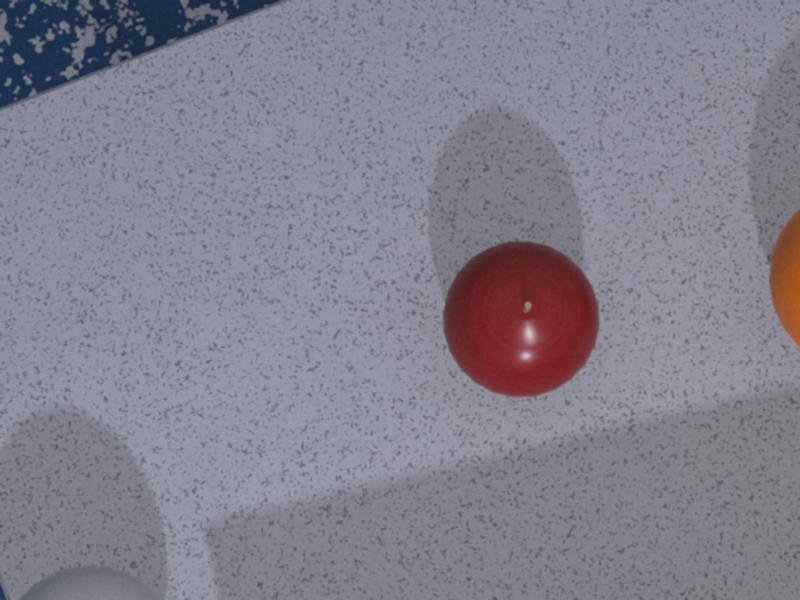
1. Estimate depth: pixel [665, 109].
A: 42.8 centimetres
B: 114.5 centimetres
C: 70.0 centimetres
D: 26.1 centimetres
C
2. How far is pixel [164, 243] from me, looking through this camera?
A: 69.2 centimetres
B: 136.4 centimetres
A
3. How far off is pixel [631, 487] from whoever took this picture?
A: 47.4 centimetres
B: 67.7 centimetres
B
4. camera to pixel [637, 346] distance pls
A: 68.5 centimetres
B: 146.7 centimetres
A
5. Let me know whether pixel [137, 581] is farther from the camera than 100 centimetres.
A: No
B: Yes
A
